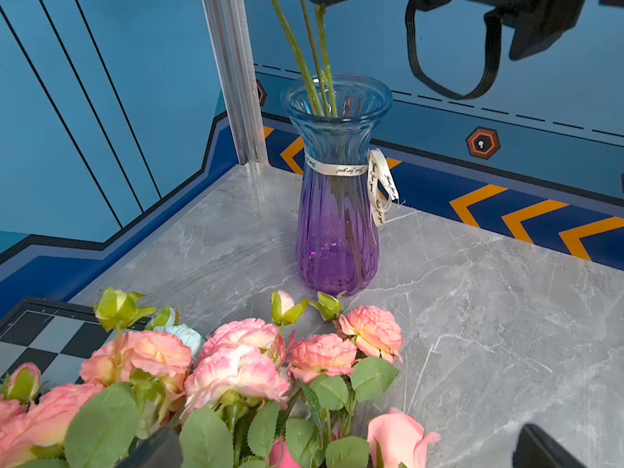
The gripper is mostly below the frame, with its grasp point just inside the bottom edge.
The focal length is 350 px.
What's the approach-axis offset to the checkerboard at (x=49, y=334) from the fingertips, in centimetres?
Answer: 21.5 centimetres or so.
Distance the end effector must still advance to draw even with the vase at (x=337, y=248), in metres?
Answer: Roughly 0.283 metres ahead of the tips.
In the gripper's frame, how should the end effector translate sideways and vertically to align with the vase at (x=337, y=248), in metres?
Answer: You'd move 0.014 metres left and 0.087 metres down.
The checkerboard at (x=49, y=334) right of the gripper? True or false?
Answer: false
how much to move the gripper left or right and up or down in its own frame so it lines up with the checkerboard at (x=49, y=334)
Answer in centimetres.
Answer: Shift 30.5 centimetres left and 14.4 centimetres down.
